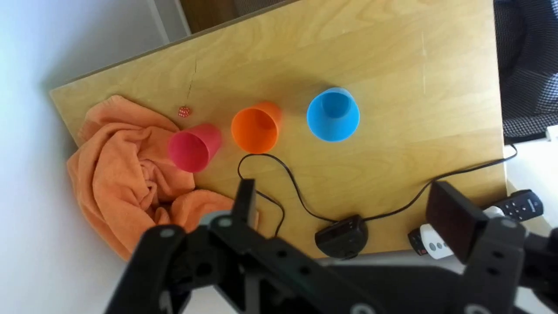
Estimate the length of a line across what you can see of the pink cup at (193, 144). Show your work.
True span ≈ 9.6 cm
Endpoints: (177, 167), (208, 123)
Span in pixels = √((208 - 177)² + (167 - 123)²) = 54 px
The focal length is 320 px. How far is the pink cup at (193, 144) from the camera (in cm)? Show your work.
Distance = focal length · true span / span in pixels = 320 · 9.6 / 54 = 56.9 cm
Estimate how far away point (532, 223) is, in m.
0.56
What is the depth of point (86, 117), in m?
0.65
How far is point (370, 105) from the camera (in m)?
0.53
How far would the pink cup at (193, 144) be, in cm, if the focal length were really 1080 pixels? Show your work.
Distance = focal length · true span / span in pixels = 1080 · 9.6 / 54 = 192.0 cm
